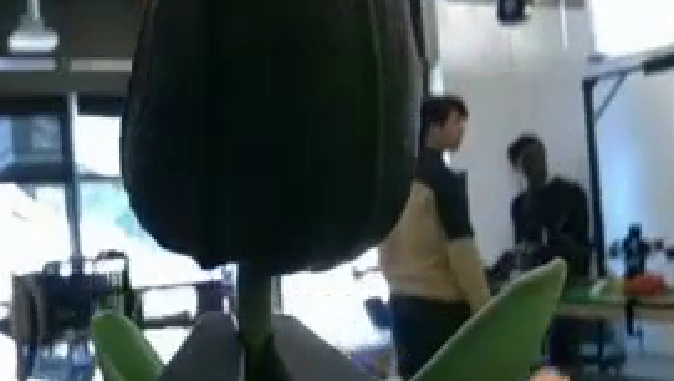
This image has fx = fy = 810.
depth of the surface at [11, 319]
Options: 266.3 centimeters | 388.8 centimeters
388.8 centimeters
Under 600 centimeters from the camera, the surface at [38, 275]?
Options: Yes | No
Yes
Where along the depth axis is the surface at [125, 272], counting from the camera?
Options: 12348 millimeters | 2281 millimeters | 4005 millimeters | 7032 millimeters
4005 millimeters
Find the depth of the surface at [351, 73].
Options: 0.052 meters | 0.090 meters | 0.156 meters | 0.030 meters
0.090 meters
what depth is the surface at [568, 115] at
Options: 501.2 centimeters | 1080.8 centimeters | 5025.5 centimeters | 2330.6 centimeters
501.2 centimeters
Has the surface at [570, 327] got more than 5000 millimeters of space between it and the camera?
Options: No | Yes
No
